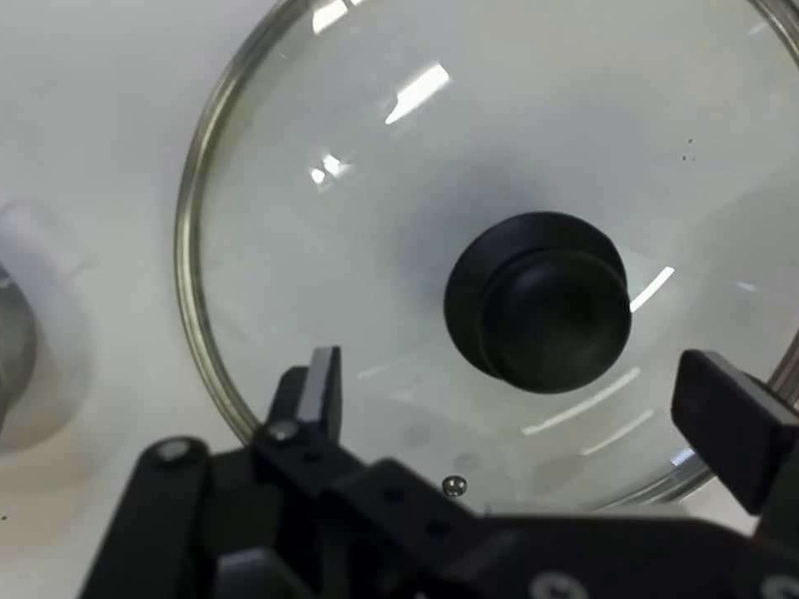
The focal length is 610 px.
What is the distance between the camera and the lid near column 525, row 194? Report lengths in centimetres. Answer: 23.6 centimetres.
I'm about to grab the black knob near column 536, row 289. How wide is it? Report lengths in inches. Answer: 2.3 inches.
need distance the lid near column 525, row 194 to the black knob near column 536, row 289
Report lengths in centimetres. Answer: 6.3 centimetres.
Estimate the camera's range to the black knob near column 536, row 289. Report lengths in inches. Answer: 7.3 inches.
